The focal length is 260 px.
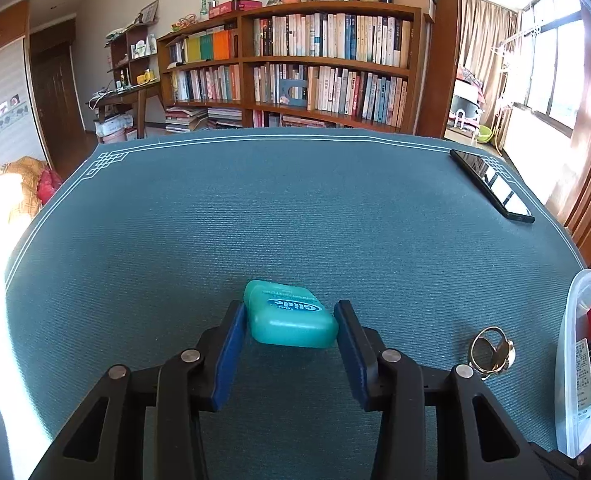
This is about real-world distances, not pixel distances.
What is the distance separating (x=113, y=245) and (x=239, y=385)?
6.51 inches

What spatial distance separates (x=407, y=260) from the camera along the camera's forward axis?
7.15 inches

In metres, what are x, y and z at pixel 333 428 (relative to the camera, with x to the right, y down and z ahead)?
(0.020, 0.094, 0.100)

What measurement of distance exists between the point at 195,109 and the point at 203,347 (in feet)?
5.511

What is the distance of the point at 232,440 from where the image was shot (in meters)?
0.094

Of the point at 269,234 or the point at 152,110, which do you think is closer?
the point at 269,234

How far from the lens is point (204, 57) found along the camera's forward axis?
1178mm

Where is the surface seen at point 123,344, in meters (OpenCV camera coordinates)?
(-0.108, 0.066, 0.123)

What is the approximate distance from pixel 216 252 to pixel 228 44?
1414 millimetres

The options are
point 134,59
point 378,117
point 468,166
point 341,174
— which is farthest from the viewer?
point 134,59

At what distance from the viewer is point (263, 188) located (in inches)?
9.65

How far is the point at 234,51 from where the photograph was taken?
41.68 inches

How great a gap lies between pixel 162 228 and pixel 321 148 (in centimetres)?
21.9

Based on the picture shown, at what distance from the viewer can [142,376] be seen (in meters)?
0.067

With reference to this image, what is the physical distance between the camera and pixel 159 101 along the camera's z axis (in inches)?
58.47

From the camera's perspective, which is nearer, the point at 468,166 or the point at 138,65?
the point at 468,166

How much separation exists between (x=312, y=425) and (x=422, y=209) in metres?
0.211

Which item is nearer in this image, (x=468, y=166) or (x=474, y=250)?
(x=474, y=250)

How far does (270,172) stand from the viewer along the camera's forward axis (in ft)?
0.876

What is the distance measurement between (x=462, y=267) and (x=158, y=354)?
228mm

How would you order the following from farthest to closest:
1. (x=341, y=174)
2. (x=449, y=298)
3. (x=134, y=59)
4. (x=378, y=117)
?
(x=134, y=59), (x=378, y=117), (x=341, y=174), (x=449, y=298)

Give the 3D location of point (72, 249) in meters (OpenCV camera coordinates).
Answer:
(-0.217, 0.009, 0.176)

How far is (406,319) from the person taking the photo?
0.477 ft
